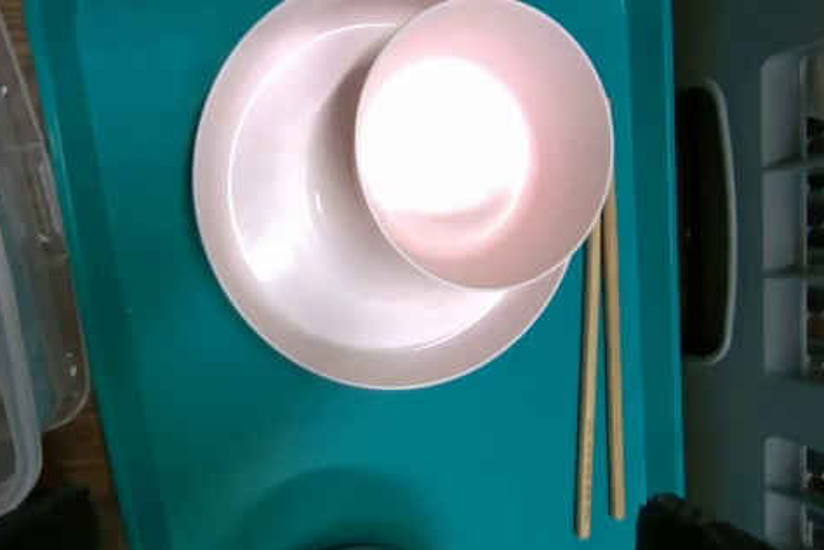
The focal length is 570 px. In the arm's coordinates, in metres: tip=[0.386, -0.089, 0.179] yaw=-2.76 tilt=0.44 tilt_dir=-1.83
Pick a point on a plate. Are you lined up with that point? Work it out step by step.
Plate: at (386, 329)
Spot straight below the gripper: (264, 345)
Error right in the picture ≈ 0.059 m
Error up in the picture ≈ 0.007 m
Picture right, in the arm's axes = (cos(yaw), sin(yaw)) = (cos(-2.76), sin(-2.76)) = (-0.928, -0.372)
Picture up, in the arm's axes = (-sin(yaw), cos(yaw)) = (0.372, -0.928)
Move = error right × picture right + error up × picture up = 0.059 × (-0.928, -0.372) + 0.007 × (0.372, -0.928) = (-0.052, -0.028) m
New position = tip + move = (0.386, -0.089) + (-0.052, -0.028) = (0.334, -0.117) m
Length of the move = √((-0.052)² + (-0.028)²) = 0.059 m
Lined up (within 0.02 m)? 0.059 ≥ 0.02, so no
